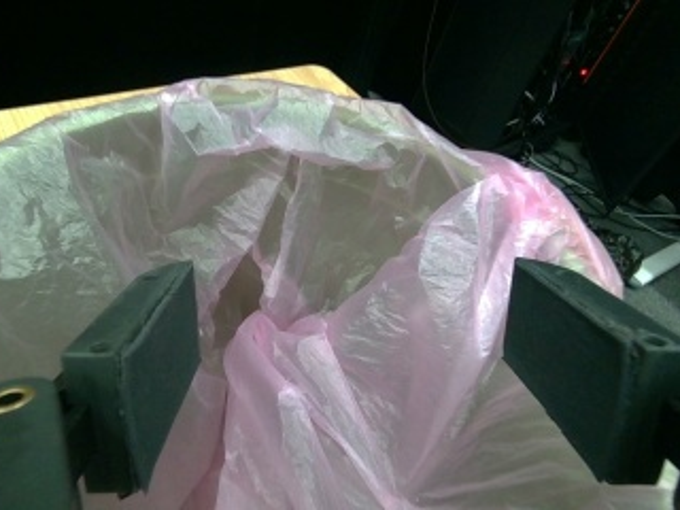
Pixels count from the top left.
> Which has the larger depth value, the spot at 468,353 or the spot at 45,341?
the spot at 468,353
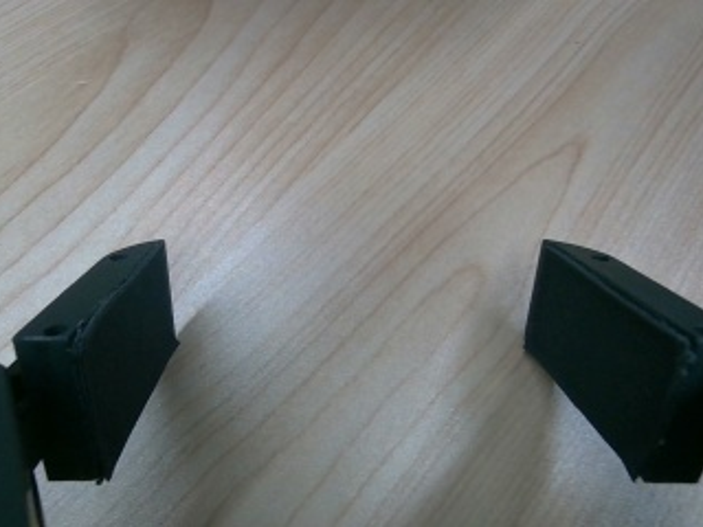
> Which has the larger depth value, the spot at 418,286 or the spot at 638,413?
the spot at 418,286
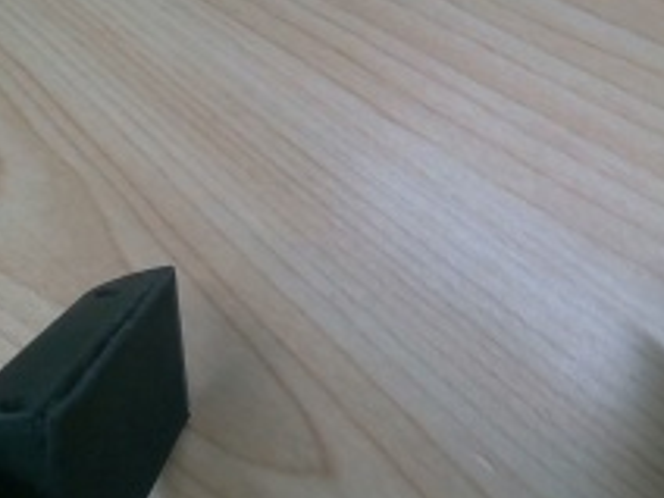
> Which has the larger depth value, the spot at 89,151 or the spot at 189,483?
the spot at 89,151
